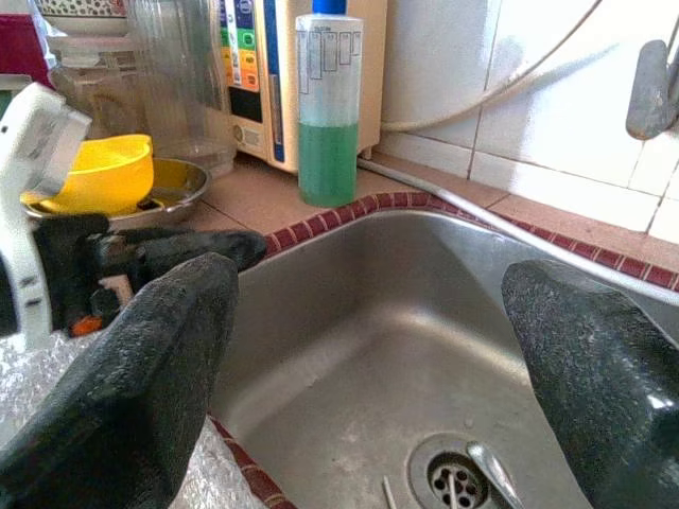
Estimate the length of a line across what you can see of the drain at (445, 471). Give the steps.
Actual size: about 6.0 cm
Opposite edges: (408, 471), (480, 471)
Apparent size = 480 - 408 = 72 px
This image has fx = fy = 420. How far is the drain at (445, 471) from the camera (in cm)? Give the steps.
Depth = focal length * actual size / apparent size = 420 * 6.0 / 72 = 35.0 cm
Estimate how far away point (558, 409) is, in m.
0.076
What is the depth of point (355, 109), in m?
0.391
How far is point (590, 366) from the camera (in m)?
0.067
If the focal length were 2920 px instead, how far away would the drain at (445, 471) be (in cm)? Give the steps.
Depth = focal length * actual size / apparent size = 2920 * 6.0 / 72 = 243.3 cm
